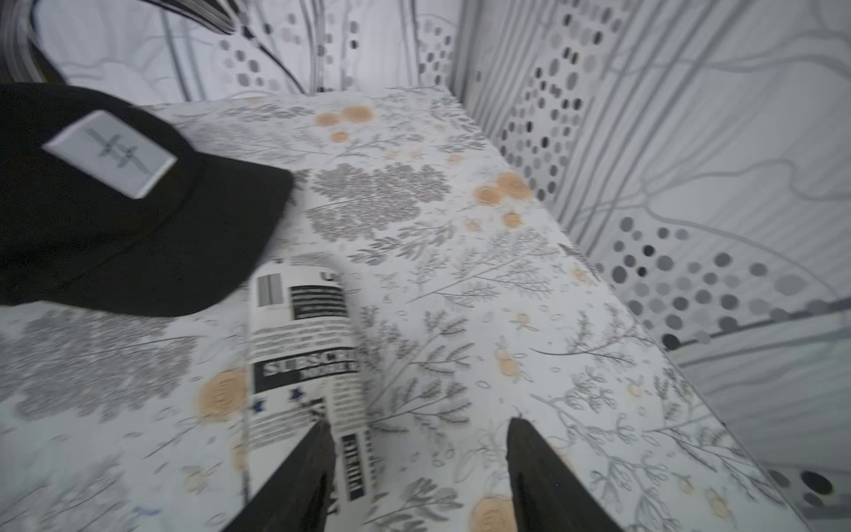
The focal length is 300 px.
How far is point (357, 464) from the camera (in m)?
0.153
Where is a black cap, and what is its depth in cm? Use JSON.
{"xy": [115, 207], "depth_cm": 19.9}
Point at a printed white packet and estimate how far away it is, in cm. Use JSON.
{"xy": [304, 350], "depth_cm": 17.2}
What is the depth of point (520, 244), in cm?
28.5
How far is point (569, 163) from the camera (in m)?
0.342
